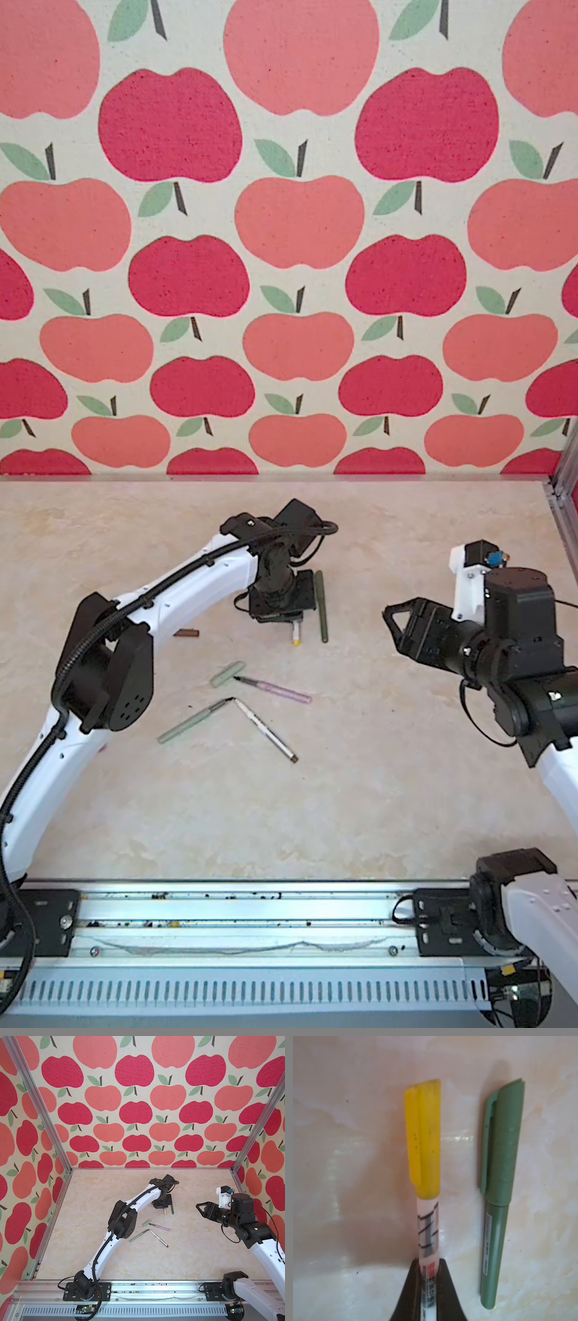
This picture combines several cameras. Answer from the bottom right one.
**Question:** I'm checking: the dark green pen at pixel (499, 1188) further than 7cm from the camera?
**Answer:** Yes

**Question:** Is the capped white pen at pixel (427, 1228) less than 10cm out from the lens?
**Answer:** Yes

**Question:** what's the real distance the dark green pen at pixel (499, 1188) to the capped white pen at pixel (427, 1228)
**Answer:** 4.3cm

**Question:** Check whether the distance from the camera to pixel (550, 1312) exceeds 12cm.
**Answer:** Yes

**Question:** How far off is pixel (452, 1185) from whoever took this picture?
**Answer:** 9.1cm

